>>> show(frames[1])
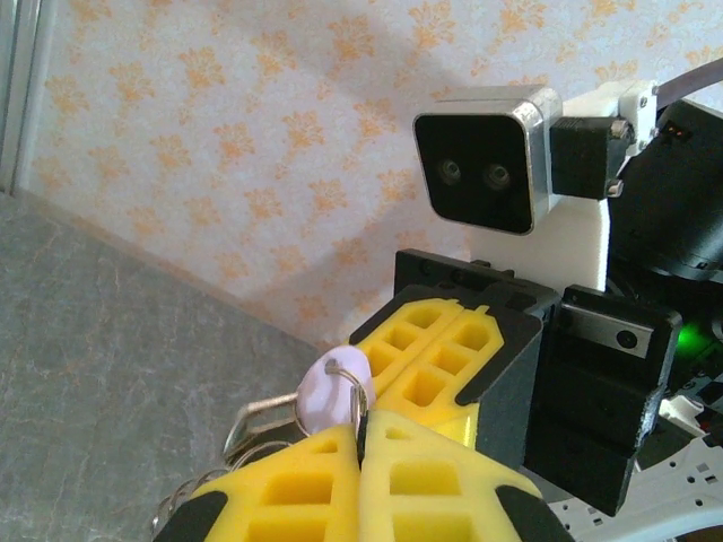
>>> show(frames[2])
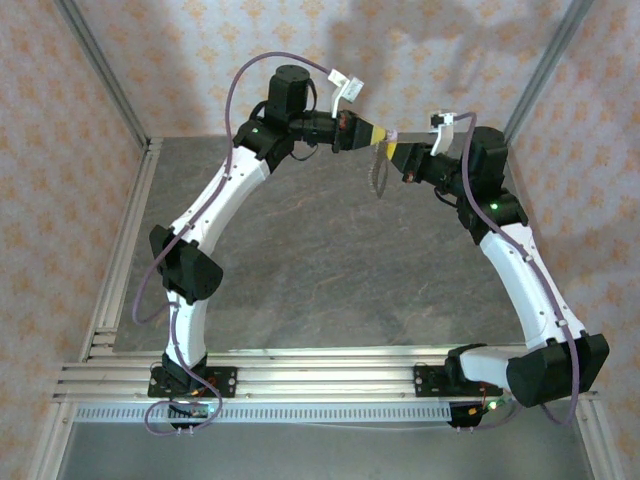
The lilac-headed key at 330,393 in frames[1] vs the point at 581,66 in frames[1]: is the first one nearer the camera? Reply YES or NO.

YES

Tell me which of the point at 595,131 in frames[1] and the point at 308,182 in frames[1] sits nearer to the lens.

the point at 595,131 in frames[1]

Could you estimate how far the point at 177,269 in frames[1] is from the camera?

approximately 0.709 meters

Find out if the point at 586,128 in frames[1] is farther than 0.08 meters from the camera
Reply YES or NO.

YES

